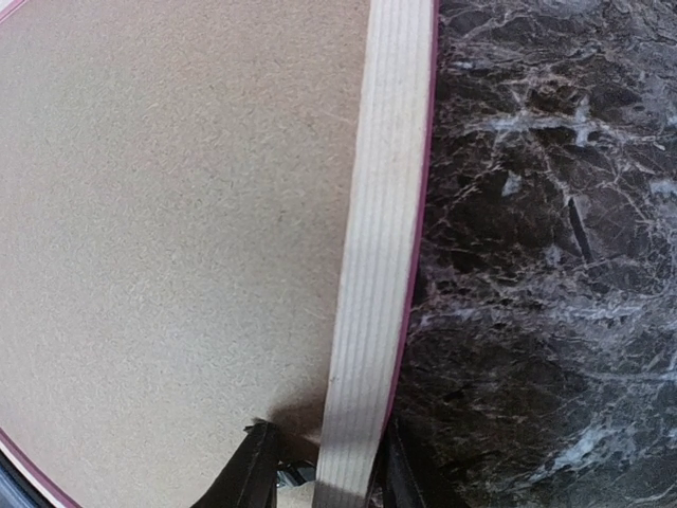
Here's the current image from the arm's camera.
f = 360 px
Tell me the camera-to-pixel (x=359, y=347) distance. 0.087 m.
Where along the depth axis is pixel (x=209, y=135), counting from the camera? 0.100 m.
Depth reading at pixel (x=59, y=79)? 0.118 m.
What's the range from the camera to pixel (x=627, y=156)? 0.069 m.
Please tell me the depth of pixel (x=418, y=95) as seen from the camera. 0.080 m.
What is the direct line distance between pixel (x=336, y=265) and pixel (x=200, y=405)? 0.068 m.
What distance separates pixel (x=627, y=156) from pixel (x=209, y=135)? 0.117 m.
